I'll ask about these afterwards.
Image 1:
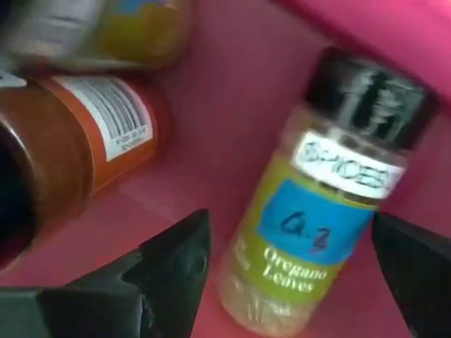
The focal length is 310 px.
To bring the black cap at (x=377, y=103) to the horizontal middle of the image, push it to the left.
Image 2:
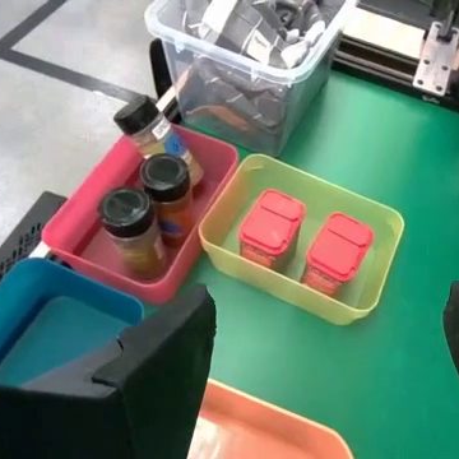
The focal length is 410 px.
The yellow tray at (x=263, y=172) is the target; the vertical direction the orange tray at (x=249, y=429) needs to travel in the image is up.
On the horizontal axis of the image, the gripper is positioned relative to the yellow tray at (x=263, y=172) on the right.
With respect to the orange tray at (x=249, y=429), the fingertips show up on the right side of the frame.
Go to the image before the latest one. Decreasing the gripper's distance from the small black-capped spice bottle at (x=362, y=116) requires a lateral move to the right.
